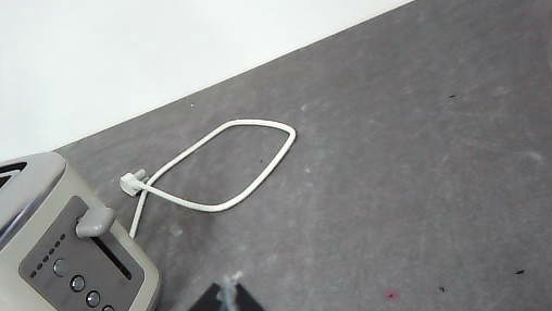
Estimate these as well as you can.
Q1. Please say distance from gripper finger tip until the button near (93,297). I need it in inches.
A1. Approx. 12 inches.

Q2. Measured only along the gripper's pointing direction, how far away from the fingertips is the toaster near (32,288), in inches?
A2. Approx. 8 inches.

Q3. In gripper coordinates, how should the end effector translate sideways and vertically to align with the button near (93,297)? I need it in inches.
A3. 5 inches left and 6 inches down.

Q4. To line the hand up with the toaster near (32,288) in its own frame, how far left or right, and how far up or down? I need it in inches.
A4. 6 inches left and 5 inches down.

